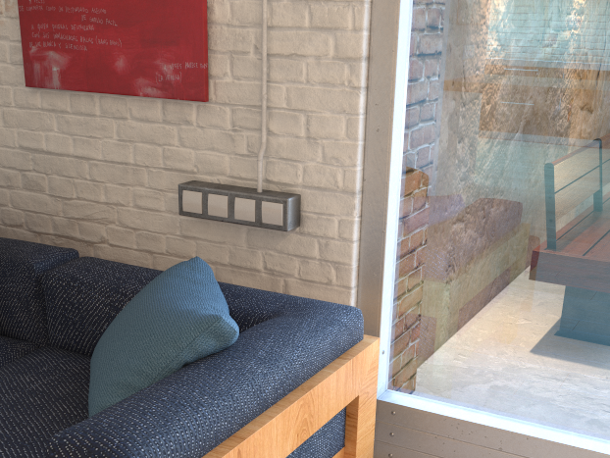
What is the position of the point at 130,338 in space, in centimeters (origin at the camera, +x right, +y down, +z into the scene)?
(-42, 26, 205)

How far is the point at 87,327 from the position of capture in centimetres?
254

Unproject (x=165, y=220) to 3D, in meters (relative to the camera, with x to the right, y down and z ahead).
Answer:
(-0.47, -0.03, 2.91)

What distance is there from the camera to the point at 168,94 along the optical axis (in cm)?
276

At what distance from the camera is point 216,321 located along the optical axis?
6.35 ft

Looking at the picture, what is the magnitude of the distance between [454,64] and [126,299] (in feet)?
3.73

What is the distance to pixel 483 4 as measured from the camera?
238 cm

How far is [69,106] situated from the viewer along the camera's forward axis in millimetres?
3009

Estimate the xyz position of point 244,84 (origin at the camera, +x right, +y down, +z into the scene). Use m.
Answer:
(-0.18, -0.43, 2.66)

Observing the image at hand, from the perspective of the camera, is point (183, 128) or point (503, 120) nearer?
point (503, 120)

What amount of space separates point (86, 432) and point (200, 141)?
54.2 inches

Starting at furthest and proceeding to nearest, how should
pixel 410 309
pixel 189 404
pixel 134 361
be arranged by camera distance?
pixel 410 309 → pixel 134 361 → pixel 189 404

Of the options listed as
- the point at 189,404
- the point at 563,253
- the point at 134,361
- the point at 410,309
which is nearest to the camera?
the point at 189,404

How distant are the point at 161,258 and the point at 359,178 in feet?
2.65

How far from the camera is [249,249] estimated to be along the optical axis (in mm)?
2774

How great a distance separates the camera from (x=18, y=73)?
3.09 metres

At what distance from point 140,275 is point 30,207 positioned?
2.84ft

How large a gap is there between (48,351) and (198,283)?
1.97ft

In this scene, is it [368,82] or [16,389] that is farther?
[368,82]

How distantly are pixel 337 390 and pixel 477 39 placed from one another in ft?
3.35

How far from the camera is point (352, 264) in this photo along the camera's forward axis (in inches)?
103

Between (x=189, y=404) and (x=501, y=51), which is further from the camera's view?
(x=501, y=51)

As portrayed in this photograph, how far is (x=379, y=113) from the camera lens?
251 cm
